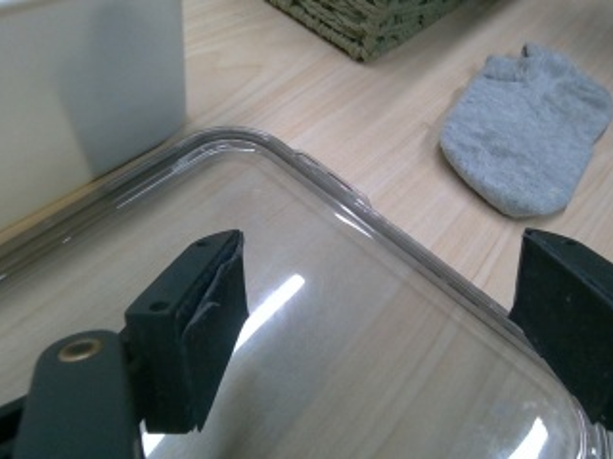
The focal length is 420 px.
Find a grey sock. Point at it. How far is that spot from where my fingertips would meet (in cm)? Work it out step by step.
Where the fingertips would meet: pixel (376, 257), depth ≈ 11.4 cm
Grey sock: pixel (527, 119), depth ≈ 23.4 cm
Ahead = object depth - fingertip depth = 23.4 - 11.4 = 12.0 cm
Right of the fingertips ≈ 9.6 cm
Down from the fingertips ≈ -7.0 cm
Total distance = √(ahead² + right² + down²) = √(12.0² + 9.6² + (-7.0)²) = 16.9 cm
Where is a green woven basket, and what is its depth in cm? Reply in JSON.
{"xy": [366, 25], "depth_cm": 21.9}
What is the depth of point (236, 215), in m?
0.165
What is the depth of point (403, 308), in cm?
15.8
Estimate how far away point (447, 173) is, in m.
0.205
